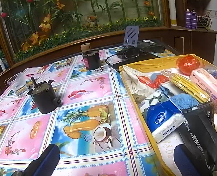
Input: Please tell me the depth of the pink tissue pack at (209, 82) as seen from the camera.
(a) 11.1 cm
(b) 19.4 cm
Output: (b)
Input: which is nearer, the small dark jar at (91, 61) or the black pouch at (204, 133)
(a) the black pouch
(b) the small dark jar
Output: (a)
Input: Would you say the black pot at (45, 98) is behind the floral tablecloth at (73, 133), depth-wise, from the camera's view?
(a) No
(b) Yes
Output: (b)
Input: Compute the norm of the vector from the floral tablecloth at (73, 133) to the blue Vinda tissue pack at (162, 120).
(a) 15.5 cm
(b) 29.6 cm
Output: (a)
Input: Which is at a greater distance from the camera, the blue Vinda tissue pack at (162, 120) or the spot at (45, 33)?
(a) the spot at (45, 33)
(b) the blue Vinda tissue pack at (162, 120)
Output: (a)
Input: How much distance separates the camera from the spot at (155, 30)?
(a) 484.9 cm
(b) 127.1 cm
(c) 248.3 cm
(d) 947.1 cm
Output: (b)
